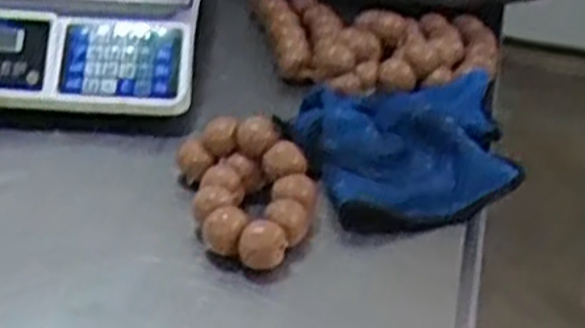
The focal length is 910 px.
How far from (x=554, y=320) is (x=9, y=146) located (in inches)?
49.46

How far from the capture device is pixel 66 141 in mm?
819

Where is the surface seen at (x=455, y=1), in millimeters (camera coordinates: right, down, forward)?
(199, -199, 1128)

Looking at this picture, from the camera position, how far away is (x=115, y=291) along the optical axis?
2.244 ft

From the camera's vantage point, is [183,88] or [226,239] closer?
[226,239]

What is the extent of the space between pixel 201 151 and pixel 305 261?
137 mm

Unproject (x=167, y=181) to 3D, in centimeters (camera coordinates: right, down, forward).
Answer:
(-11.1, 1.6, 80.4)

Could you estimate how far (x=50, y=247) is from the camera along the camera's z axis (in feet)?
2.395

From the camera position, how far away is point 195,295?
0.681 meters

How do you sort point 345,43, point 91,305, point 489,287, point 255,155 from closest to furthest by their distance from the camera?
1. point 91,305
2. point 255,155
3. point 345,43
4. point 489,287

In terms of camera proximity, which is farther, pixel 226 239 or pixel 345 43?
pixel 345 43

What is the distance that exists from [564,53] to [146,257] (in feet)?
6.037

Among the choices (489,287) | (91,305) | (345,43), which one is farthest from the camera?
(489,287)

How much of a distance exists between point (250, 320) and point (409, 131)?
250 mm

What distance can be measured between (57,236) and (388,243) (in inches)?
10.85

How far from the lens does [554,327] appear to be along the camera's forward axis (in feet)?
5.718

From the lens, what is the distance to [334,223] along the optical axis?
742 mm

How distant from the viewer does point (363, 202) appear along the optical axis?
0.755 m

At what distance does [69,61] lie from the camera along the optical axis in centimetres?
82.6

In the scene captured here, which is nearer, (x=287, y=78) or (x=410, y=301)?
(x=410, y=301)

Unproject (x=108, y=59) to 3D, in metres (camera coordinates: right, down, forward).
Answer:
(-0.169, -0.096, 0.830)

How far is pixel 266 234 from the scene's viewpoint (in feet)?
2.294

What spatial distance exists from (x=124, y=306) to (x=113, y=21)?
0.288 metres
